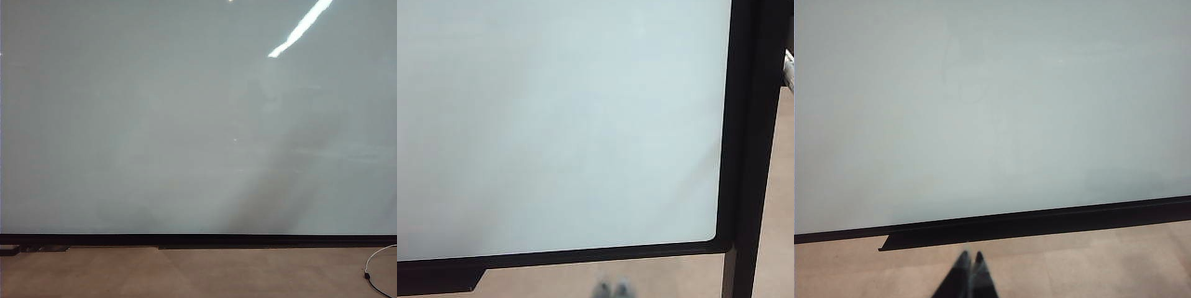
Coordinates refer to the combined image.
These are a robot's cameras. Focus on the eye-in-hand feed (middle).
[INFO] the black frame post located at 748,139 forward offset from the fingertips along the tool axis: 21.0 centimeters.
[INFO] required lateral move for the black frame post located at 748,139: Right.
